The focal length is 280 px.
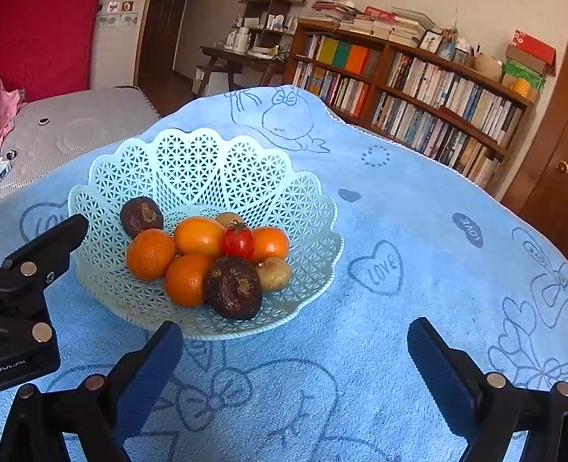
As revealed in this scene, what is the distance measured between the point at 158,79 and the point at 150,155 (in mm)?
4722

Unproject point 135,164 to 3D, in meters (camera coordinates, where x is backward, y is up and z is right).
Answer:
(-0.238, 0.064, -0.143)

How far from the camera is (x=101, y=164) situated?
0.666 ft

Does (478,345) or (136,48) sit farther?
(136,48)

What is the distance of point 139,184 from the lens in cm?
24.3

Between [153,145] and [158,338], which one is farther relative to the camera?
[153,145]

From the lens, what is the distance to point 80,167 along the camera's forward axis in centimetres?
22.9

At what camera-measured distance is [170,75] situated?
13.764ft

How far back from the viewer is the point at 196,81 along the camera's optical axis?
2.963m

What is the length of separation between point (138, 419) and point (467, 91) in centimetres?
152.5

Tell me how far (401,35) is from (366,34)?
23.8cm

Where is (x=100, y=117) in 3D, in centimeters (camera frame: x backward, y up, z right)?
(-132.2, 68.1, -109.3)

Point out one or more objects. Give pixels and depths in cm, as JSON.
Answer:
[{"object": "mint lattice basket", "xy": [298, 195], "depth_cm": 27.1}, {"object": "blue towel", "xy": [389, 351], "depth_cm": 20.1}]

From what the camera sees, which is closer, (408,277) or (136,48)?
(408,277)

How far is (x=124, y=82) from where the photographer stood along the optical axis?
2.749m

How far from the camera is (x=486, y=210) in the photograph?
446mm

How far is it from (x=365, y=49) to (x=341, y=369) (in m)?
1.819

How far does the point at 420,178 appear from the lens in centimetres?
46.4
